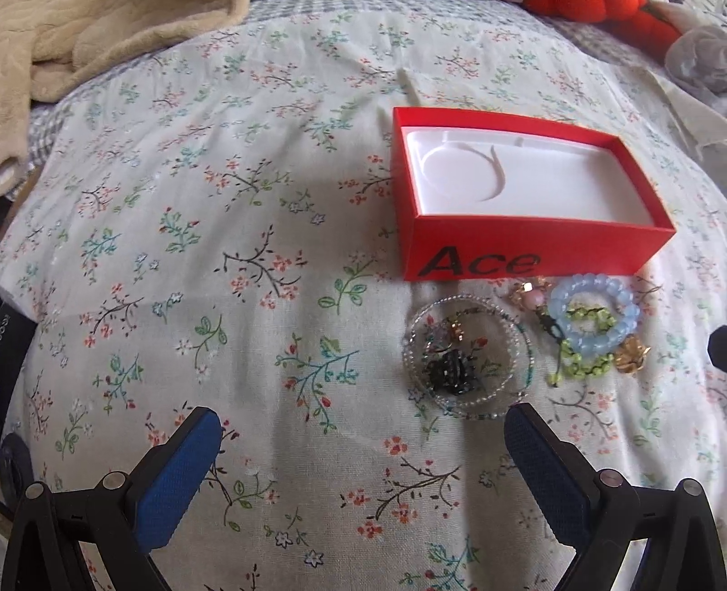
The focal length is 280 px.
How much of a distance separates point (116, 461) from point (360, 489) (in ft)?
0.51

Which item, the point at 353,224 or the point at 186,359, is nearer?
the point at 186,359

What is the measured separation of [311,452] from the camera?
0.16 meters

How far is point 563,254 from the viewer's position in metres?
0.19

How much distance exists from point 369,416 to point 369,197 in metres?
0.15

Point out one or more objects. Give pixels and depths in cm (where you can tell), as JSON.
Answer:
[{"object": "clear bead coil", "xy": [464, 359]}, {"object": "floral bedspread", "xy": [227, 273], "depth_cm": 20.6}, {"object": "red box", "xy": [523, 259], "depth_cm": 19.2}]

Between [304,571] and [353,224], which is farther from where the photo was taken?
[353,224]

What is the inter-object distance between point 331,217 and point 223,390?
13.2 cm

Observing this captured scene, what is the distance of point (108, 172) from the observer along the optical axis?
0.27 m

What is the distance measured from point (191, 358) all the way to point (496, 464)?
187 mm

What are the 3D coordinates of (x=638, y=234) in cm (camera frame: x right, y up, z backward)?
(18.4, 4.8, -16.5)

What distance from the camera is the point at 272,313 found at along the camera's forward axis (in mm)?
196

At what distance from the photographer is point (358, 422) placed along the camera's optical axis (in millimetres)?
170

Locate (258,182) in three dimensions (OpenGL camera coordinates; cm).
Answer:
(-8.4, 9.7, -24.2)

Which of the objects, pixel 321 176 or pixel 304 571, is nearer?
pixel 304 571

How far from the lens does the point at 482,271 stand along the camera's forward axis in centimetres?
20.1

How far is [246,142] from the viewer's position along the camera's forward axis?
266 millimetres

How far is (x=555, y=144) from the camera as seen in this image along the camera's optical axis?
8.01 inches
